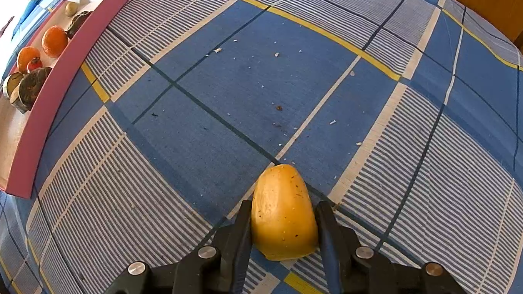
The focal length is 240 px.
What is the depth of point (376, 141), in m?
0.142
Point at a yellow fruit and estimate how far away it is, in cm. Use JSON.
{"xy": [284, 229], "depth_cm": 9.7}
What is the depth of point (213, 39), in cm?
17.5
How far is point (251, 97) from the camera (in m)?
0.153
